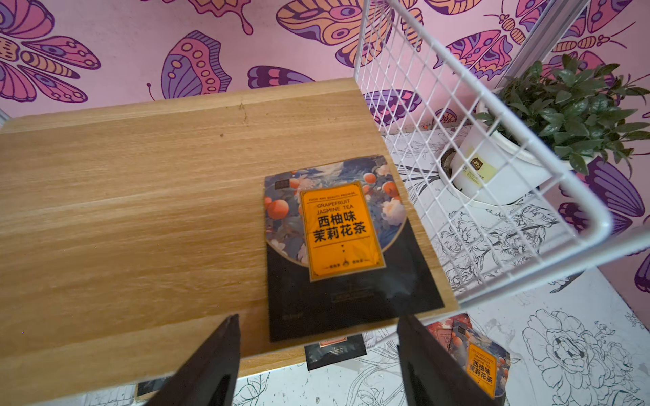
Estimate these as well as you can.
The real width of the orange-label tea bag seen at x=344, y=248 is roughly 1.5 inches.
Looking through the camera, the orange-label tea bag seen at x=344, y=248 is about 4.7 inches away.
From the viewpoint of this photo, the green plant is 11.7 inches away.
